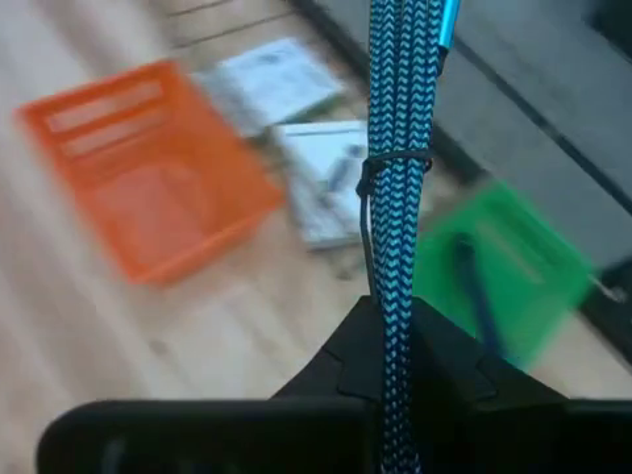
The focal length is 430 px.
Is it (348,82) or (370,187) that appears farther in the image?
(348,82)

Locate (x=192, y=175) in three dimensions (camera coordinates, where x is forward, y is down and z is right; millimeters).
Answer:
(357, -50, -100)

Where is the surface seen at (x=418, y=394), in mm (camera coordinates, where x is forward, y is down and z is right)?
(80, 30, 20)

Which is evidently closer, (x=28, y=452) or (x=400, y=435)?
(x=400, y=435)

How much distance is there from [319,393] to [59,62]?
16.91 inches

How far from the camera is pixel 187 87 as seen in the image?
33.3cm

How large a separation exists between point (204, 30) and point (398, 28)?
0.40 m

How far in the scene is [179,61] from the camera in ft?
1.35

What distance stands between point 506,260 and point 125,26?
41.2 cm

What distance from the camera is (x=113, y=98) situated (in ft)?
1.07

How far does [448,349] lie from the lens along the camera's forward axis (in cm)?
7.4

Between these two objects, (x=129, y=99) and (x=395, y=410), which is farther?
(x=129, y=99)

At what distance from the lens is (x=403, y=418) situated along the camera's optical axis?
0.09m

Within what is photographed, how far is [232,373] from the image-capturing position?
0.971 ft

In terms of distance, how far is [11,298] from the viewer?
294 millimetres

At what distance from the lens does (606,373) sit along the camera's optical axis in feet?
1.13

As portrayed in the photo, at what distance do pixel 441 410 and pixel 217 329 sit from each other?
259 millimetres
